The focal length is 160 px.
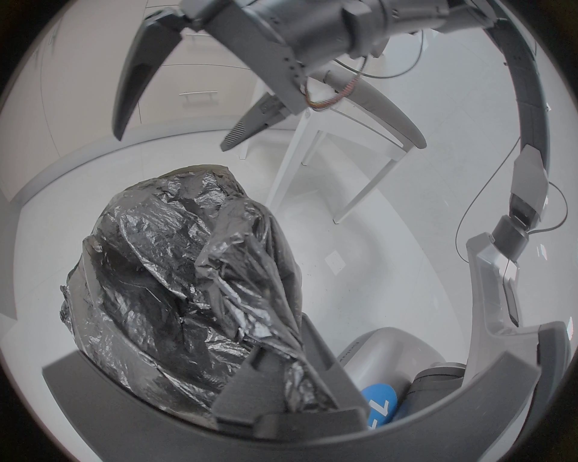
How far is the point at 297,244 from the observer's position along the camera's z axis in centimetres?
53.5

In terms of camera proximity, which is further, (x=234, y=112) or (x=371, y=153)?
(x=371, y=153)

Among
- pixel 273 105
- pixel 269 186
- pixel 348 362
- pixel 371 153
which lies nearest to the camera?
pixel 273 105

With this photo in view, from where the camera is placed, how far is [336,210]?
0.707 meters

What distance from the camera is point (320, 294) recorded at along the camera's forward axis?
1.567ft

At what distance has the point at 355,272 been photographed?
0.579 meters

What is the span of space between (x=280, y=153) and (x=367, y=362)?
0.876 m

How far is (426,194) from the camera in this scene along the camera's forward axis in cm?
78.7

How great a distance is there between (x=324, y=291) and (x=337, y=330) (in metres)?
0.141

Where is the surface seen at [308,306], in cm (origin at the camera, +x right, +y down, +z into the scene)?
(5.8, 22.9, 44.2)

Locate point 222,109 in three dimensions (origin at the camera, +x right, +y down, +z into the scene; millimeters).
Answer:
(-297, -550, 553)

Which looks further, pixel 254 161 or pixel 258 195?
pixel 254 161

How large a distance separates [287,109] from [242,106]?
0.721m

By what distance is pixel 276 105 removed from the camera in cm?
11.2

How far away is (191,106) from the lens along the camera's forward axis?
1.499ft

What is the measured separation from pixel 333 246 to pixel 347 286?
0.164 metres

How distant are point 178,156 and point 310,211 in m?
0.595

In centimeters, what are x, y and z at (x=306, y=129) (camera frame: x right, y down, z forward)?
(2.8, -16.4, 22.1)

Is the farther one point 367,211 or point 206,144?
point 367,211

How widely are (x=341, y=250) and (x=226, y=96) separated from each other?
2.687 feet

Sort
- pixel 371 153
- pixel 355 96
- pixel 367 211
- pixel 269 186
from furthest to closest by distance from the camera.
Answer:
pixel 371 153
pixel 367 211
pixel 269 186
pixel 355 96

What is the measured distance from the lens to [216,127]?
66.6 centimetres

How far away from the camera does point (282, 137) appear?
34.51 inches
